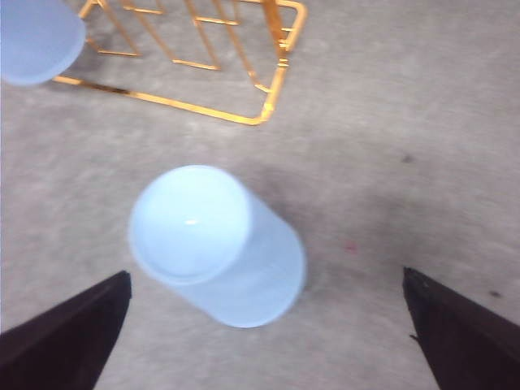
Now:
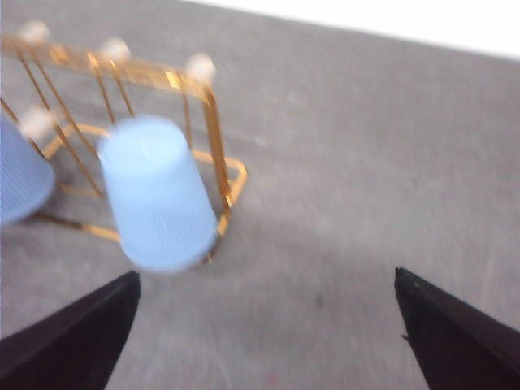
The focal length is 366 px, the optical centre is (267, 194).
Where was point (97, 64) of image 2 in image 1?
out of view
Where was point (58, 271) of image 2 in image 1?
[109, 140]
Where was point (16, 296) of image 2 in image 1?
[72, 167]
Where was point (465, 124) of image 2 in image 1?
out of view
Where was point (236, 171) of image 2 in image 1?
[292, 9]
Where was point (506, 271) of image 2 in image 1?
out of view
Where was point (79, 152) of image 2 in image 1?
[113, 12]
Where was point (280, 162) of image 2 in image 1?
out of view
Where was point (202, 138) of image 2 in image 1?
out of view
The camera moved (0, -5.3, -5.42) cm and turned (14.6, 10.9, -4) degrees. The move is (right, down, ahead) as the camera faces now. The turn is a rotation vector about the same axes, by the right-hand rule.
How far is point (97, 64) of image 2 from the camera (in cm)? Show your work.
In image 1: out of view, so can't triangulate
Estimated depth ≈ 26.5 cm
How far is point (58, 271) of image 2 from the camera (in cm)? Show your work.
In image 1: (109, 140)
Lens distortion: small
Without the rotation = (109, 140) rotated by (-14.6, -10.9, 4) degrees = (21, 219)
Disparity in y = 219 - 271 = -52 px
Pixels from centre = 219 - 194 = 25 px
Depth = (focal length · move down - pixels from centre · move ahead) / disparity = (366 · (-5.3) - 25 · (-5.42)) / (-52) = (-1939.8 - (-135.5)) / (-52) = -1804.3 / (-52) = 34.7 cm
